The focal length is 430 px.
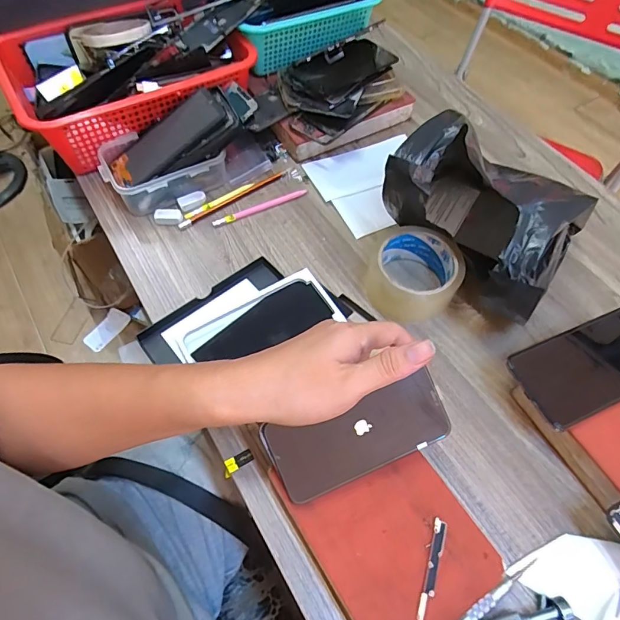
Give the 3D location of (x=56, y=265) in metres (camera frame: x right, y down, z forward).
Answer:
(-0.820, -0.145, 1.404)

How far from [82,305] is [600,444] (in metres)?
1.333

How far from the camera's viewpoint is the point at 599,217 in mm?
553

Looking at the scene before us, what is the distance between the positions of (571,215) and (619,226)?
0.236m

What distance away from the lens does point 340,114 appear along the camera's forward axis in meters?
0.559

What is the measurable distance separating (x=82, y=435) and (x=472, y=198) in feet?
1.614

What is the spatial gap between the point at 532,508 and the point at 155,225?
19.53 inches

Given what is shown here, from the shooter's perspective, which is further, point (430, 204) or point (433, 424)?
point (430, 204)

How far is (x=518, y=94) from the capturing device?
197.6 cm

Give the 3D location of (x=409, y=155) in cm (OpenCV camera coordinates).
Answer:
(9.1, -14.2, 39.8)

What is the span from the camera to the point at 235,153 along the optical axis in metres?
0.597

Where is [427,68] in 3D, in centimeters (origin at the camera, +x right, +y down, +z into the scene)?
(19.3, -39.7, 71.3)

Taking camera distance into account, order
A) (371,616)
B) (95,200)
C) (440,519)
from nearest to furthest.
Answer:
(371,616)
(440,519)
(95,200)

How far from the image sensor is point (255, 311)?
455mm

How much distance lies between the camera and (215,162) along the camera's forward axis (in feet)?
1.722

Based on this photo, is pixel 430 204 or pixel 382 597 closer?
pixel 382 597

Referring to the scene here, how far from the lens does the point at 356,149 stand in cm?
61.2

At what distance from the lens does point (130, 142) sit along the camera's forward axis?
0.543 meters

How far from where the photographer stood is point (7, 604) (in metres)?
0.220

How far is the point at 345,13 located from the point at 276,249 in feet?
1.165

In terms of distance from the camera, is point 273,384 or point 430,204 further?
point 430,204

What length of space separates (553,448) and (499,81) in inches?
83.53

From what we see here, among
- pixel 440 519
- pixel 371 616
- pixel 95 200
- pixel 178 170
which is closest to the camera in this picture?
pixel 371 616
